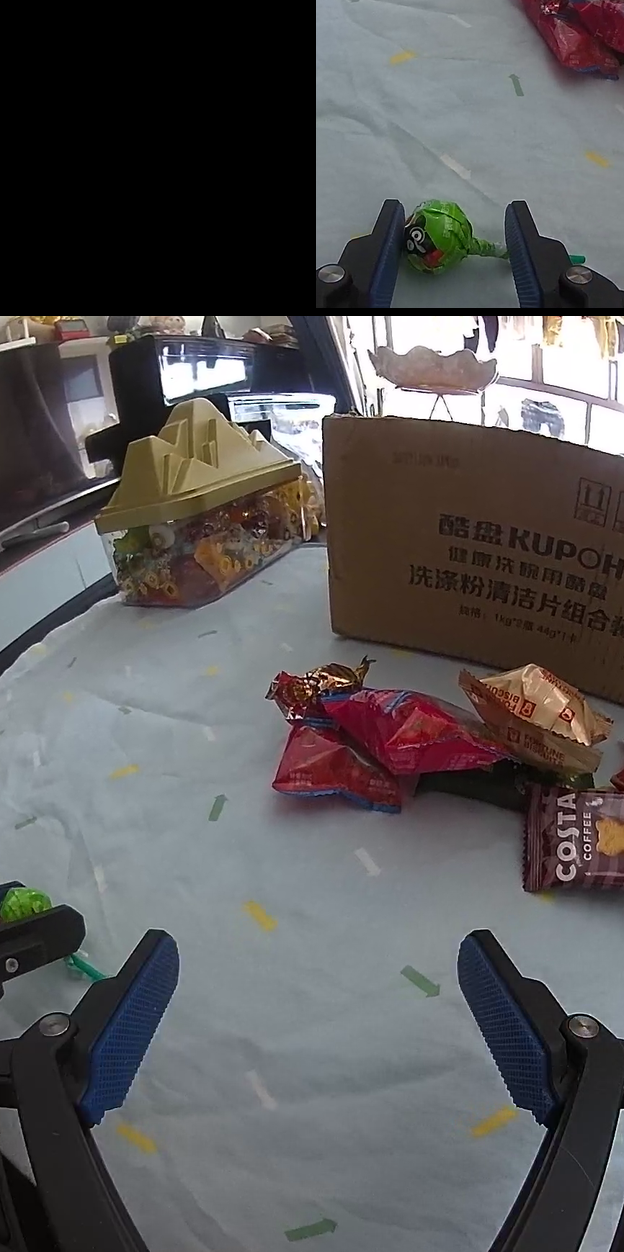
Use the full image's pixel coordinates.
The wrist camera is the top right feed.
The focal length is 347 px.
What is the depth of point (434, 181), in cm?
14.1
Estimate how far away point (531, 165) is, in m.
0.157
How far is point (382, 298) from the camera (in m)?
0.073
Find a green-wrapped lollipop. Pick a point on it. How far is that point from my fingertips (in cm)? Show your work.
Where the fingertips would meet: at (453, 212), depth ≈ 13.1 cm
Green-wrapped lollipop: at (437, 239), depth ≈ 9.7 cm
Ahead = object depth - fingertip depth = 9.7 - 13.1 = -3.4 cm
Right of the fingertips ≈ -0.5 cm
Down from the fingertips ≈ -0.1 cm
Total distance = √(ahead² + right² + down²) = √((-3.4)² + (-0.5)² + (-0.1)²) = 3.4 cm
